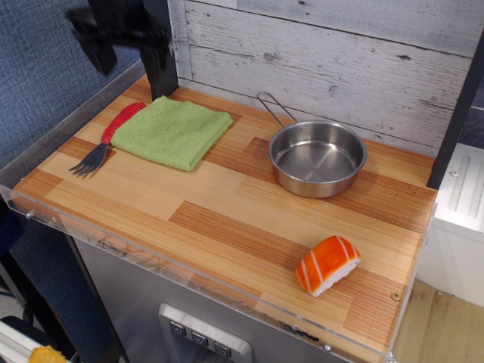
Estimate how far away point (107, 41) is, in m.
0.437
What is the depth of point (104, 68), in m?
0.464
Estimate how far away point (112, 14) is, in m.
0.395
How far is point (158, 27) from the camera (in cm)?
40.8
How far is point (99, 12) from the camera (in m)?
0.397
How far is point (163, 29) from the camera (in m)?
0.406
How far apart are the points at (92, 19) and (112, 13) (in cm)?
3.7
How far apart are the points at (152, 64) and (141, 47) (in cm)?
1.8
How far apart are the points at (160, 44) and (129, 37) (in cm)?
3.3
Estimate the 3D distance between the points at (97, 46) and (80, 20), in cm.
3.1
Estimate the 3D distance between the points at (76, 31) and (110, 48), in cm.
3.8
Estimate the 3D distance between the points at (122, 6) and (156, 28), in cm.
3.3
